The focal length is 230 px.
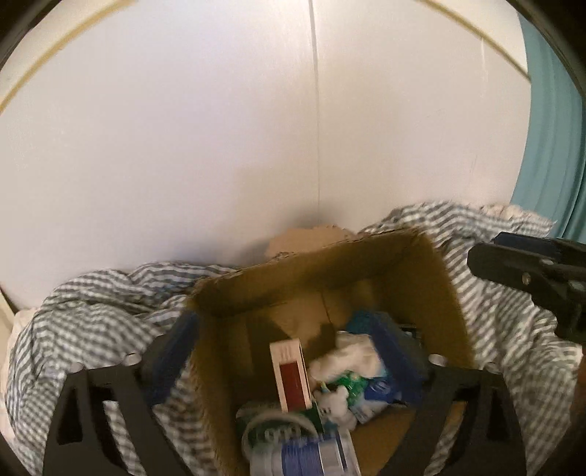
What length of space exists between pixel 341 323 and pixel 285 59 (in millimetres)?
367

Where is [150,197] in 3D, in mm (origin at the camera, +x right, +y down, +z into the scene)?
(-210, -77, 294)

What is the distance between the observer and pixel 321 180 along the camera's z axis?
343mm

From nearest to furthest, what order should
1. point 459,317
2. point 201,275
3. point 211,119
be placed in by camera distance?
point 459,317 → point 211,119 → point 201,275

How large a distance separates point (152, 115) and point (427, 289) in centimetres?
40.4

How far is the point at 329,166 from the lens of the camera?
1.074 ft

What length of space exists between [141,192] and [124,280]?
0.18m

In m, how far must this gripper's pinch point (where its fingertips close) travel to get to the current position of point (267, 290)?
0.12

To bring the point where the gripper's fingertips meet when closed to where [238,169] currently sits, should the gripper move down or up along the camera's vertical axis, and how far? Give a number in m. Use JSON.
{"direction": "up", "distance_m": 0.146}

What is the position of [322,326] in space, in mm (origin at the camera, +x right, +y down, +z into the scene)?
(51, 112, 308)

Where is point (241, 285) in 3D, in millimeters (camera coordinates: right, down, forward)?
(-45, 38, 218)

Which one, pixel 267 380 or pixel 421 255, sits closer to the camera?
pixel 421 255

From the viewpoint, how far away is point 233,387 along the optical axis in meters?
0.26

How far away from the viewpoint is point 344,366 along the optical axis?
238 mm

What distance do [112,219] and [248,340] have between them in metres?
0.30

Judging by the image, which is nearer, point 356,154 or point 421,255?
point 421,255

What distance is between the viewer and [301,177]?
0.33m

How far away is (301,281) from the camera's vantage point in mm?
262

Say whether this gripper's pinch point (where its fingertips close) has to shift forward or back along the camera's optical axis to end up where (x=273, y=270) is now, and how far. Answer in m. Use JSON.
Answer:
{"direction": "forward", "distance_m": 0.079}

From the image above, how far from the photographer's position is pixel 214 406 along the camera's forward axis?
0.515ft

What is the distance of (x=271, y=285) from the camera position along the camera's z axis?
0.24 m

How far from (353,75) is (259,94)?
0.431 feet

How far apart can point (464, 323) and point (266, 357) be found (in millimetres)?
253

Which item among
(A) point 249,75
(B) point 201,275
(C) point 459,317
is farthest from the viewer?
(B) point 201,275

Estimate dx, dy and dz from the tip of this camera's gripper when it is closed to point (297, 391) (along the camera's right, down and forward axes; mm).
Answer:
(10, 103, 52)

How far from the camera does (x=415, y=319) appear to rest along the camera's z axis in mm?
251

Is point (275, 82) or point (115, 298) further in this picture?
point (115, 298)
